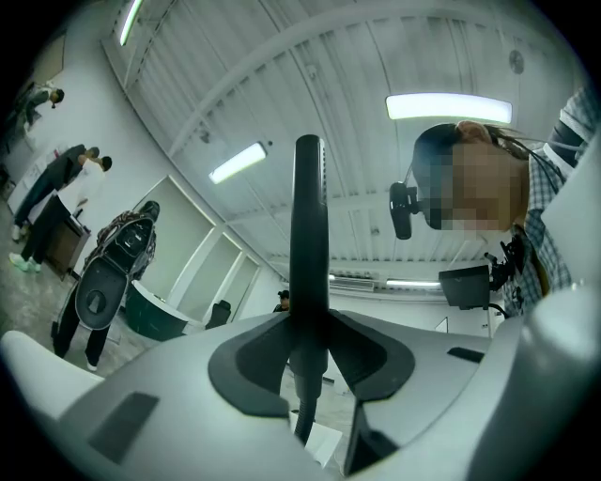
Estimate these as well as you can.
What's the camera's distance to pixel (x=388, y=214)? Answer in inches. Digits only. 79.3
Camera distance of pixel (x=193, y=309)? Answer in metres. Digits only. 2.559
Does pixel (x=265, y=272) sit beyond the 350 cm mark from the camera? yes
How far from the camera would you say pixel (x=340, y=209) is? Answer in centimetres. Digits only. 192.3
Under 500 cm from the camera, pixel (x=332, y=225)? yes
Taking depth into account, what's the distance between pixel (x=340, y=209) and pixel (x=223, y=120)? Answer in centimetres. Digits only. 208.0
